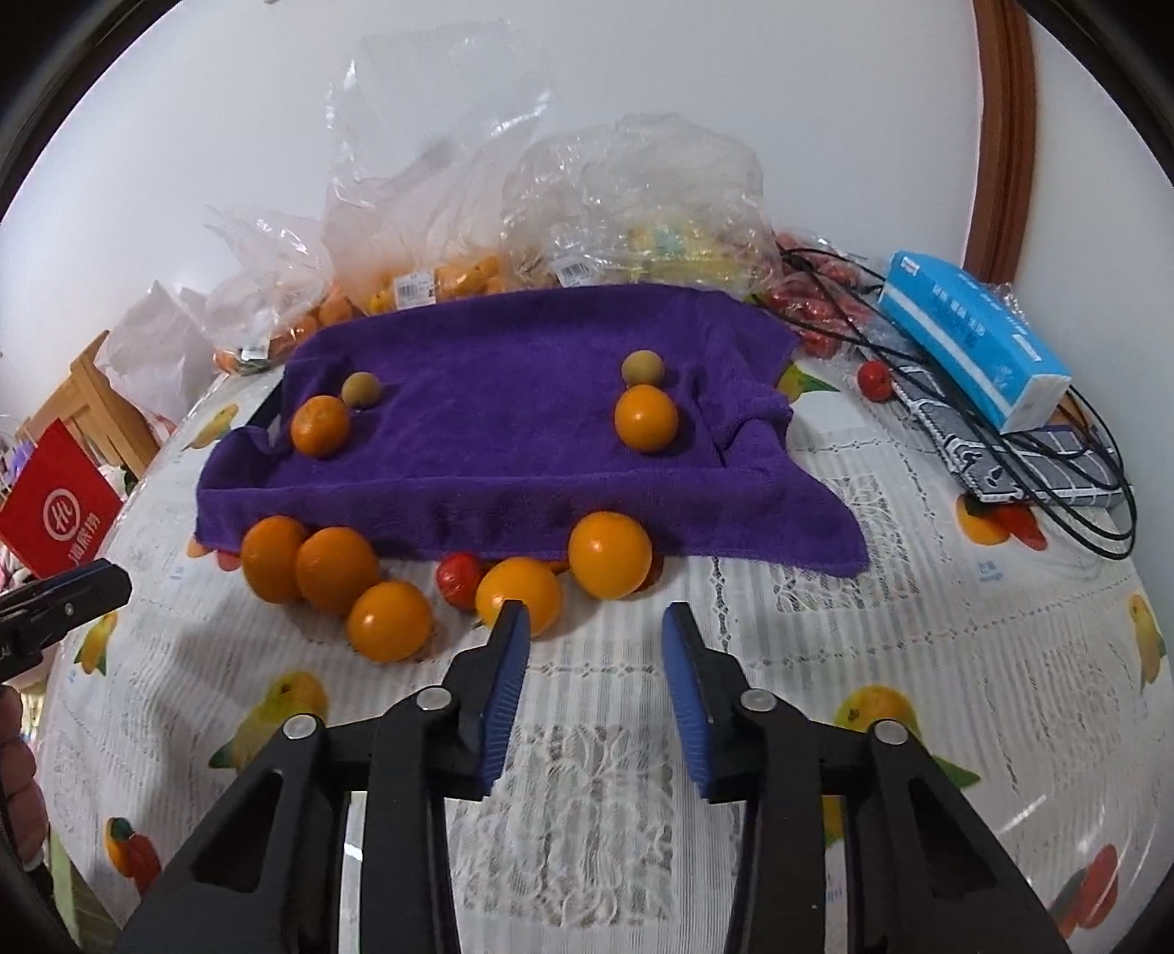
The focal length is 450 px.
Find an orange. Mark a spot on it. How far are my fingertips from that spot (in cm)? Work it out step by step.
Where the fingertips would meet: pixel (600, 624), depth ≈ 12.9 cm
Orange: pixel (609, 551), depth ≈ 16.7 cm
Ahead = object depth − fingertip depth = 16.7 − 12.9 = 3.8 cm
Right of the fingertips ≈ 0.4 cm
Down from the fingertips ≈ -1.7 cm
Straight-line distance = √(ahead² + right² + down²) = √(3.8² + 0.4² + (-1.7)²) = 4.2 cm
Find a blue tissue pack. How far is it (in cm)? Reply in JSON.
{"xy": [943, 289], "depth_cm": 22.4}
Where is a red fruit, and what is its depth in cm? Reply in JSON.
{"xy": [458, 574], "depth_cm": 17.5}
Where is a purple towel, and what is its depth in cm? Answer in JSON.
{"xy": [486, 445], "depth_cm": 24.7}
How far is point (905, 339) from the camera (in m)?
0.27
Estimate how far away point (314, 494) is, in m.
0.19
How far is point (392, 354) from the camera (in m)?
0.33
